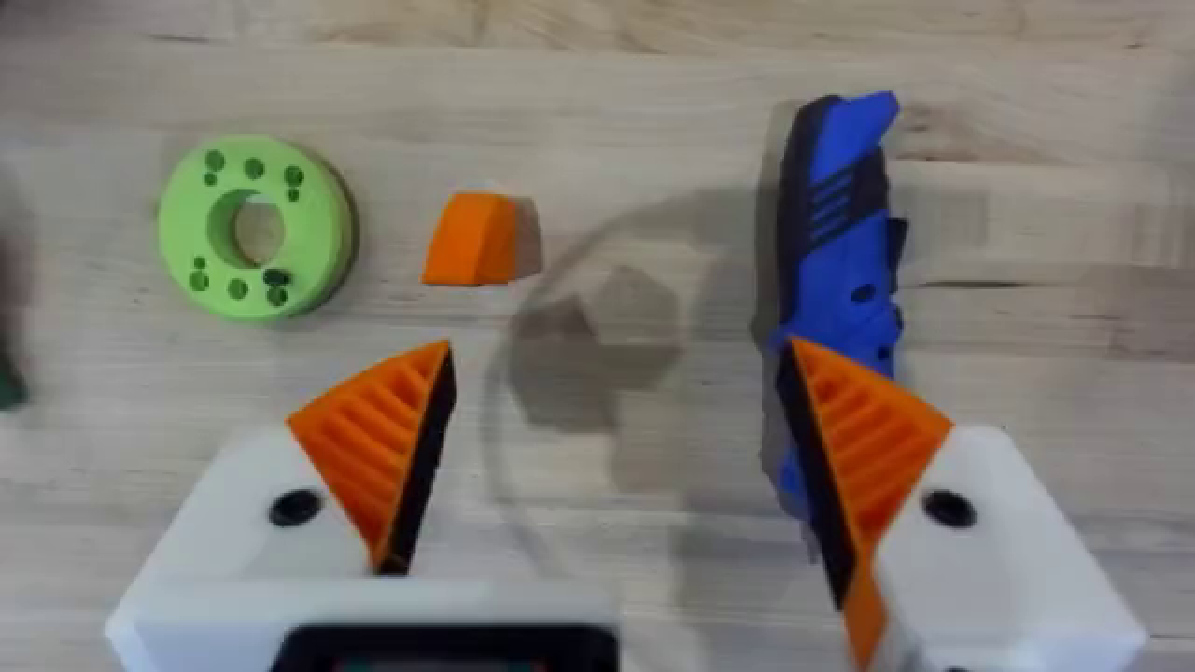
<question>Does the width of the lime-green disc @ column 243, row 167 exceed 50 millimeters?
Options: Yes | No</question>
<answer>Yes</answer>
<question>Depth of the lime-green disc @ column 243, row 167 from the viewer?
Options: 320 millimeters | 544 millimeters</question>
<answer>320 millimeters</answer>
